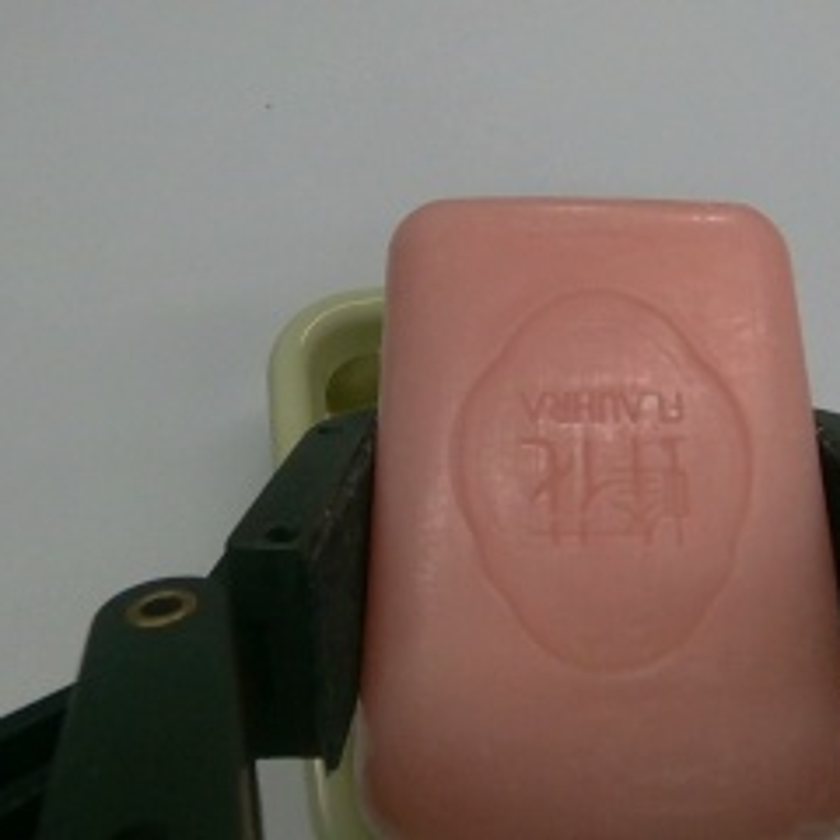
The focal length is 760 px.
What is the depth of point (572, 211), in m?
0.091
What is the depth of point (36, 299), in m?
0.199
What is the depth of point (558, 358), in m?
0.085
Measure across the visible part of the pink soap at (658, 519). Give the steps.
Real size ≈ 4.8 cm
Edge pixels: (376, 519), (824, 519)
Size in the image = 824 - 376 = 448 px
